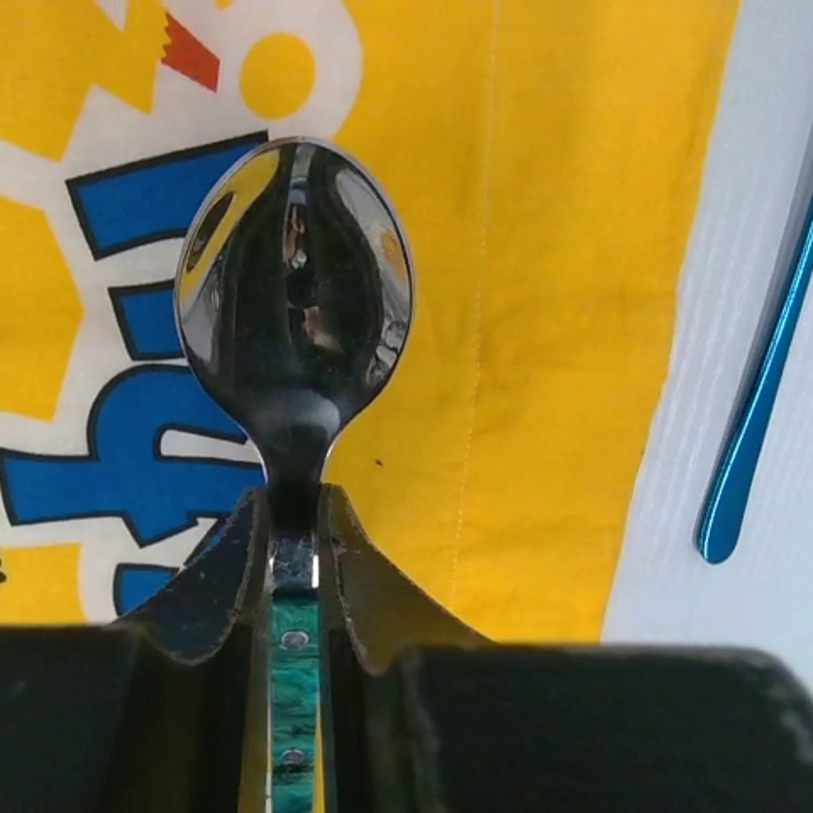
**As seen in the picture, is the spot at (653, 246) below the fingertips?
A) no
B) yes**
A

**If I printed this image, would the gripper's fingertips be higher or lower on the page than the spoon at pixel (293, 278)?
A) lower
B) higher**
A

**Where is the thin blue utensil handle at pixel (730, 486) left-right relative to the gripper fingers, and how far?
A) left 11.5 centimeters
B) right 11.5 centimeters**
B

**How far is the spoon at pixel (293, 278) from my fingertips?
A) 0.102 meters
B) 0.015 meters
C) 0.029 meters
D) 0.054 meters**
D

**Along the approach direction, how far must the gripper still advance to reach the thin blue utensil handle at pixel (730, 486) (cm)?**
1.7 centimeters

